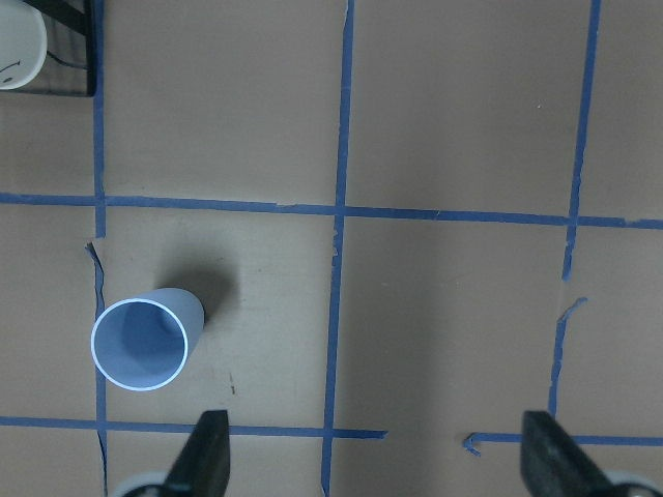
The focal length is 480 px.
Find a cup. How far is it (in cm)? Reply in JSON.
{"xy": [146, 335], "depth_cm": 47.0}
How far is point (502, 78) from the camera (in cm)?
47.5
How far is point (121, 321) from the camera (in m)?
0.432
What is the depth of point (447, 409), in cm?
51.5
